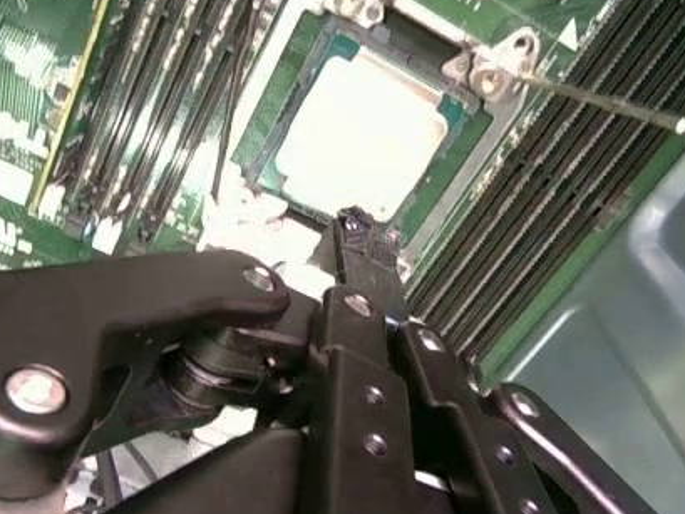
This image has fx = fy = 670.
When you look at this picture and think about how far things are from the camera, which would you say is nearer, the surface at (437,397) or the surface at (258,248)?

surface at (437,397)

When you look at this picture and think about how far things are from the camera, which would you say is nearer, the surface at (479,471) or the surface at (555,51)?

surface at (479,471)

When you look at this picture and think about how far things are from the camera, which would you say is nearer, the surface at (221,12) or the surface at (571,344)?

surface at (221,12)

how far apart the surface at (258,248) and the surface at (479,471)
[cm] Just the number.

13.9

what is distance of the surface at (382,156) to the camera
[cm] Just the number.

20.5

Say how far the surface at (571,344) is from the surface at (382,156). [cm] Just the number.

8.9

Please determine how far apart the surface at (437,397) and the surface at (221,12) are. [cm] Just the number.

13.3

